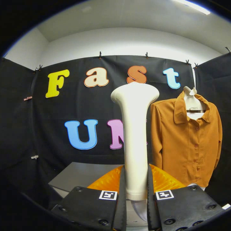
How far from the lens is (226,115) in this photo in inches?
20.91

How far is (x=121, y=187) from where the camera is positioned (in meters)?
0.077

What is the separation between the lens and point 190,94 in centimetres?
40.3

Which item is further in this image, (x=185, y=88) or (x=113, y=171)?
(x=185, y=88)

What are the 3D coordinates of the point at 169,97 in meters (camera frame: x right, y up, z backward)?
(0.549, 0.218, -0.962)

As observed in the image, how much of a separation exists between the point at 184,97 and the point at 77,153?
98.7cm

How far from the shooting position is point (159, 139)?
1.317ft

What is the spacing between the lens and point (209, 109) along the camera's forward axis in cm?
35.5

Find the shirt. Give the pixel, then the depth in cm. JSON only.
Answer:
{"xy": [186, 141], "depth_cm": 37.3}

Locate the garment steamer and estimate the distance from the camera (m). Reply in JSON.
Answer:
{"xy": [135, 137], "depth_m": 0.131}

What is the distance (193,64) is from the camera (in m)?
0.983

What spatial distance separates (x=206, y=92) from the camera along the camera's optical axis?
835 millimetres

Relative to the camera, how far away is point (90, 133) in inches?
35.80

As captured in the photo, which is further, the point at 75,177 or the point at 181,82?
the point at 181,82

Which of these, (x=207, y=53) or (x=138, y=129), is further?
(x=207, y=53)

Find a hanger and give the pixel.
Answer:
(193,101)

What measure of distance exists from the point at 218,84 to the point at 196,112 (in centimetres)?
73.4

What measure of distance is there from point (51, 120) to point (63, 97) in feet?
0.902

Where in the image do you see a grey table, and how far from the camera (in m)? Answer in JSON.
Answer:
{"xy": [74, 176], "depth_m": 0.433}

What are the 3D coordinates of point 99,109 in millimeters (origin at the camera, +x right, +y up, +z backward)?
(-144, 57, -921)

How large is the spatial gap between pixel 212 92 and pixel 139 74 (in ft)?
2.704
